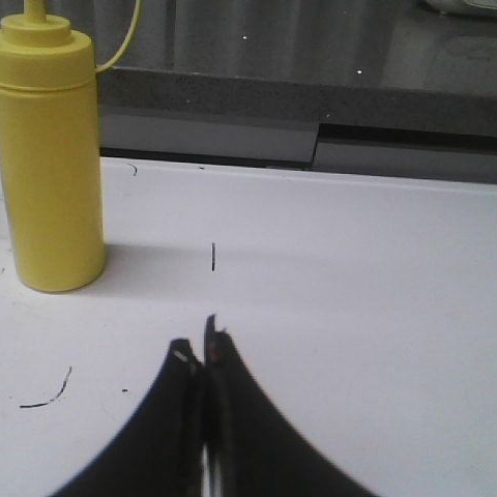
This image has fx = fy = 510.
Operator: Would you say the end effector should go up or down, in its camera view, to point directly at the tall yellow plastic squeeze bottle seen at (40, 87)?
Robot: up
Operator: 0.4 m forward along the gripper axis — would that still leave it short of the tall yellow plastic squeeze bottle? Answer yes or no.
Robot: no
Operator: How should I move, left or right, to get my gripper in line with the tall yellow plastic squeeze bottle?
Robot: left
